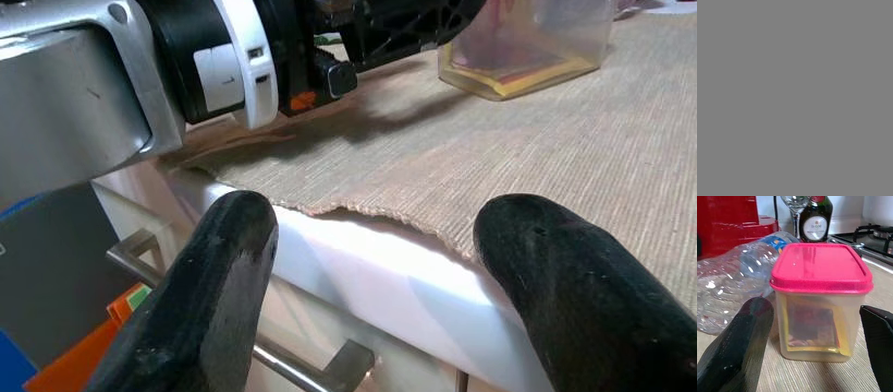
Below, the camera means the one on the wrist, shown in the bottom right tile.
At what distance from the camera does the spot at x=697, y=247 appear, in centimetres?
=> Roughly 27.8cm from the viewpoint.
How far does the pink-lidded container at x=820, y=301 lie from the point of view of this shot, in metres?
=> Maybe 0.128m.
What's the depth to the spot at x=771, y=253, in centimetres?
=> About 22.3cm.
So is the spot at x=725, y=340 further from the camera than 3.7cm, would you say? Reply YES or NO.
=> YES
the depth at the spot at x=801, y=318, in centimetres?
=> Somewhere near 13.6cm.
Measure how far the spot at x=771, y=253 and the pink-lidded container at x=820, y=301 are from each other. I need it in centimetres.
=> It's about 11.8cm.
